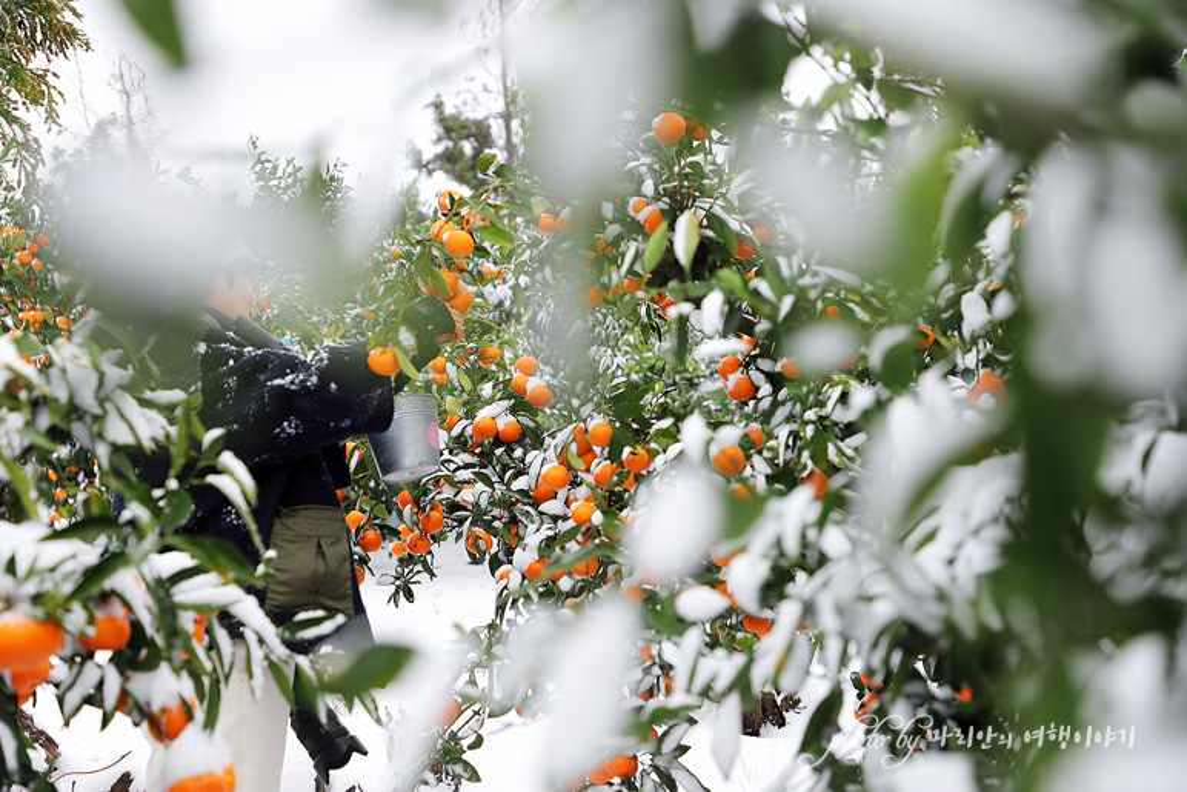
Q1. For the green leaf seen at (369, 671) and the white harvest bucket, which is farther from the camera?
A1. The white harvest bucket

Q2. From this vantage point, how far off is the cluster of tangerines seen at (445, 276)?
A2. Around 2388 millimetres

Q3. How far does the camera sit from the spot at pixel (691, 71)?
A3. Around 892 millimetres

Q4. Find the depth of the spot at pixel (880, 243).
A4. Around 856 millimetres

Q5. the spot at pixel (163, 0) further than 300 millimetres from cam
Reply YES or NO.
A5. YES

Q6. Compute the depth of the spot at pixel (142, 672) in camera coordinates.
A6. Around 1355 millimetres

